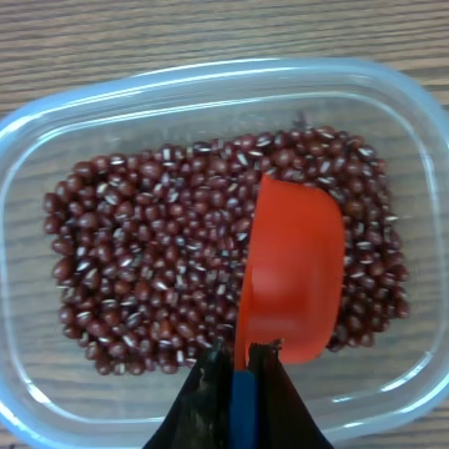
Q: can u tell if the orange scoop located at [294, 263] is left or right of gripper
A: right
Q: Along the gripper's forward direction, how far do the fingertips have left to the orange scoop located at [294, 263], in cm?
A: 2.7 centimetres
